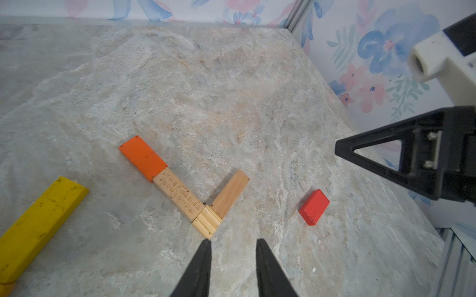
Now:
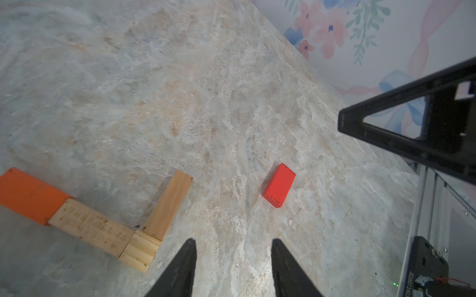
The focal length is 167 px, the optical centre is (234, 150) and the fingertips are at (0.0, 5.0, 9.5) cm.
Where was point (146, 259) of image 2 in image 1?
[211, 229]
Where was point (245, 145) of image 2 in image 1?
[289, 166]
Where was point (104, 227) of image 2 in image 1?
[186, 195]
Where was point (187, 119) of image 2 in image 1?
[248, 133]
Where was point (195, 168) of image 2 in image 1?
[250, 172]
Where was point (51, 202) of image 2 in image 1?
[157, 165]
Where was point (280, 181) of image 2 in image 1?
[316, 203]
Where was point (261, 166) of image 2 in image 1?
[300, 187]
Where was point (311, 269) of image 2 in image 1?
[333, 290]
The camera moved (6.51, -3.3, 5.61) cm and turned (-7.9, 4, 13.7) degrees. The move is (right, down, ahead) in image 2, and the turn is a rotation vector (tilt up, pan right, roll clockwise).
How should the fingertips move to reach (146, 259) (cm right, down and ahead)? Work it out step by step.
Same point in image 1: (211, 229)
Lens distortion: small
With the camera's turn undone = (211, 229) rotated by (7.9, -4, -13.7) degrees = (217, 207)
Disparity in x = 217 − 146 = 71 px
Pixels from centre = 217 − 234 = -17 px
Depth = (focal length × move right − pixels from centre × move ahead) / disparity = (167 × 6.51 − (-17) × 5.61) / 71 = (1087.17 − (-95.37)) / 71 = 1182.54 / 71 = 16.7 cm
Right of the camera ≈ -8.7 cm
Down from the camera ≈ 10.1 cm
From the fingertips = (right, down, depth) − fingertips = (-8.7, 10.1, 16.7) − (0.0, 5.0, 9.5) = (-8.7, 5.1, 7.2) cm
Between the fingers? no
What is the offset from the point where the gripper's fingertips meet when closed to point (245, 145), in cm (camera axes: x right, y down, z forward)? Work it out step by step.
Same point in image 1: (289, 166)
Lens distortion: small
With the camera's turn undone = (289, 166) rotated by (7.9, -4, -13.7) degrees = (276, 131)
Disparity in x = 276 − 245 = 31 px
Pixels from centre = 276 − 234 = 42 px
Depth = (focal length × move right − pixels from centre × move ahead) / disparity = (167 × 6.51 − 42 × 5.61) / 31 = (1087.17 − 235.62) / 31 = 851.55 / 31 = 27.5 cm
Right of the camera = (x − centre x) × depth / focal length = (245 − 234) × 27.5 / 167 = 1.8 cm
Down from the camera = (y − centre y) × depth / focal length = (145 − 150) × 27.5 / 167 = -0.8 cm
From the fingertips = (right, down, depth) − fingertips = (1.8, -0.8, 27.5) − (0.0, 5.0, 9.5) = (1.8, -5.8, 18.0) cm
Between the fingers? no
